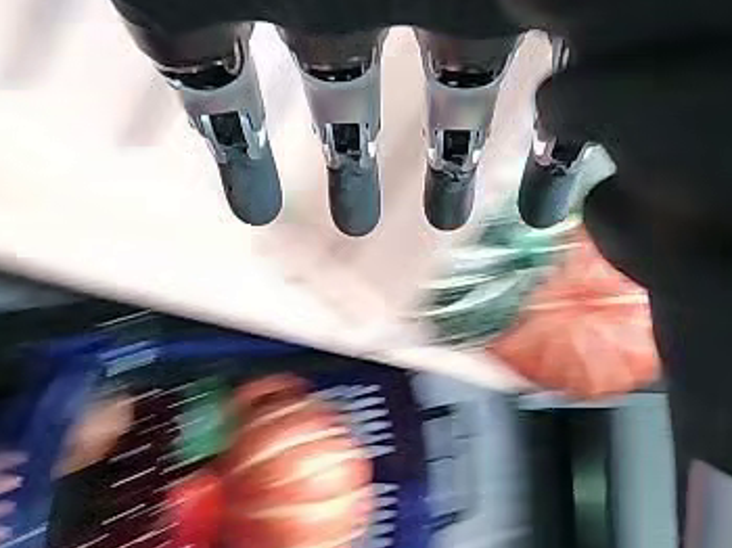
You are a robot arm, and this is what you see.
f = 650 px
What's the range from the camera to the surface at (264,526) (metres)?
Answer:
0.562
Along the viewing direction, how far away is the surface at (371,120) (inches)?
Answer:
6.7
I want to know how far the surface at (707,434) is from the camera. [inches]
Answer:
2.7
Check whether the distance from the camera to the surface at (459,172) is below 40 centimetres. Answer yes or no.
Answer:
Yes.
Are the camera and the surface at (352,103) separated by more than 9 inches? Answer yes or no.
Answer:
No.
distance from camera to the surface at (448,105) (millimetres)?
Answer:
158
